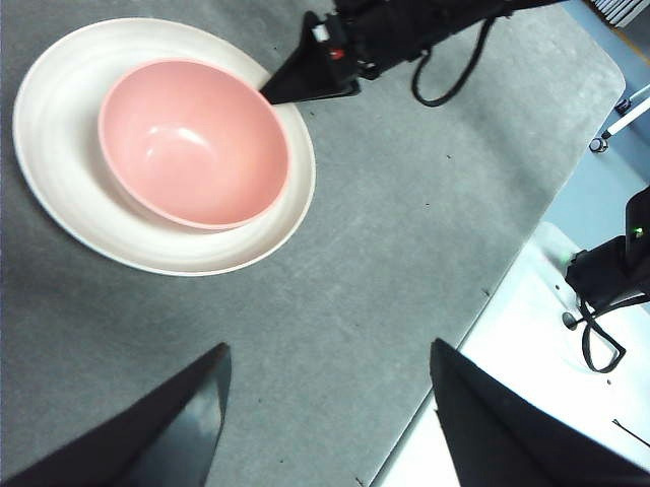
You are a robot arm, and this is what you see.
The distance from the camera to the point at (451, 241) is 46.8 cm.
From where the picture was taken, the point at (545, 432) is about 7.7 cm away.
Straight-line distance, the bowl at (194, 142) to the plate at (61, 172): 10.0 cm.
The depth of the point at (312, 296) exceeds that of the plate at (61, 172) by 5.9 cm.
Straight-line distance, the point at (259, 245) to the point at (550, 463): 30.8 cm.
